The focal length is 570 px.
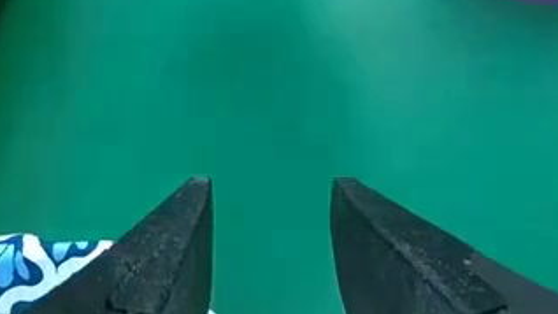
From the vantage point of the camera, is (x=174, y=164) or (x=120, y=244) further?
(x=174, y=164)

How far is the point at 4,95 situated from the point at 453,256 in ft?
0.987

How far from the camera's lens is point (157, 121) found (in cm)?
30.7

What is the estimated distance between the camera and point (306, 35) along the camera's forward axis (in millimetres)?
342

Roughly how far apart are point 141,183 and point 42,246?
0.070 meters

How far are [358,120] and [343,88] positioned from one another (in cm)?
2.2

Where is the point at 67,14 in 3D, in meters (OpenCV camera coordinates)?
(-0.135, -0.090, 0.345)

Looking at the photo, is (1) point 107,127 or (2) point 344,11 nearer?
(1) point 107,127

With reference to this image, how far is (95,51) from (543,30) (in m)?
0.268

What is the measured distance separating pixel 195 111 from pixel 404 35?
13.4cm

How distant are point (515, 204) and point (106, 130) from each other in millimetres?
211

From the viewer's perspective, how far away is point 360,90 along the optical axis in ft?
1.056

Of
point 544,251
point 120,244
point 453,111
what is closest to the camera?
point 120,244

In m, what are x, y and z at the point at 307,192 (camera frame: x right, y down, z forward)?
(0.014, 0.017, 0.289)

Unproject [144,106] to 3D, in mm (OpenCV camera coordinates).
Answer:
(-75, -29, 312)

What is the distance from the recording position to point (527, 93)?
1.065 feet

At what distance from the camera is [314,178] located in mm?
294

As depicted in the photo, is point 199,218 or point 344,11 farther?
point 344,11

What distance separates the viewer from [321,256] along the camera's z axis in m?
0.273

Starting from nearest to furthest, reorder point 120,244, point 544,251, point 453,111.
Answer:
point 120,244, point 544,251, point 453,111

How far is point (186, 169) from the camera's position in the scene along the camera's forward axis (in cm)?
29.3

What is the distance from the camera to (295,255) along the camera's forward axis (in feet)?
0.894

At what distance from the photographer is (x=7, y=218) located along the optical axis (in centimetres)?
27.5
